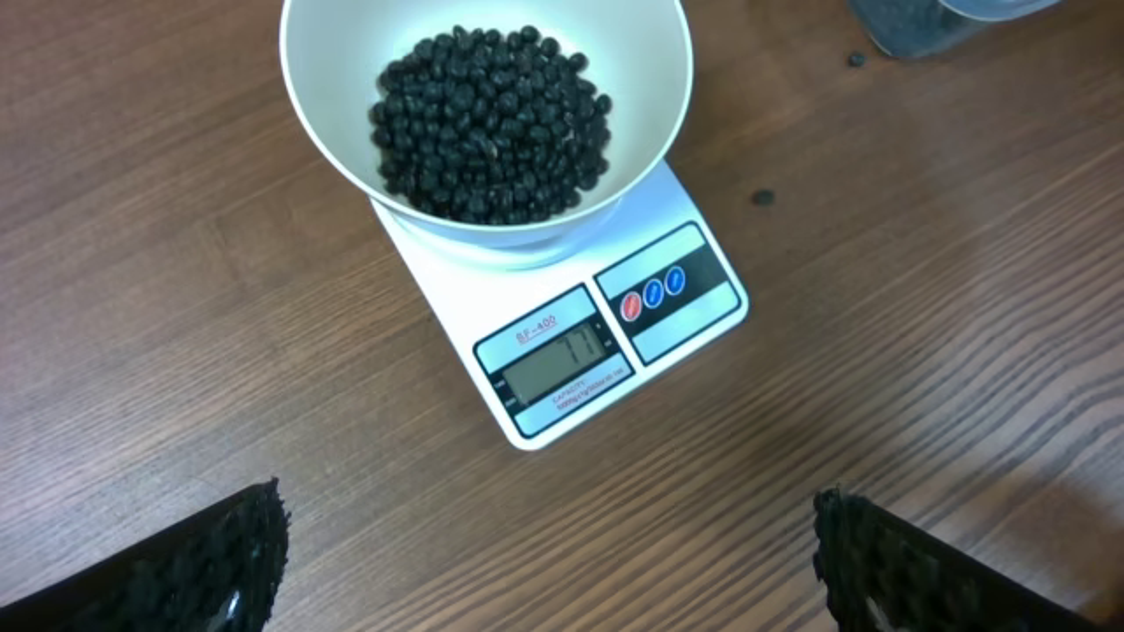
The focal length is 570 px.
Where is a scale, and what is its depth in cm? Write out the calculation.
Pixel: (575, 315)
Endpoints: (447, 332), (685, 194)
Size in the image = √((685 - 447)² + (332 - 194)²) = 275 px
Physical size ≈ 15.0 cm
Distance from the camera = focal length × physical size / size in the image = 570 × 15.0 / 275 = 31.1 cm
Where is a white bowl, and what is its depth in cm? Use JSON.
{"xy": [345, 35], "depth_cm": 25.8}
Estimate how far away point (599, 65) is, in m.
0.299
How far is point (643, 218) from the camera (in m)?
0.311
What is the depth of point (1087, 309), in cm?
36.2
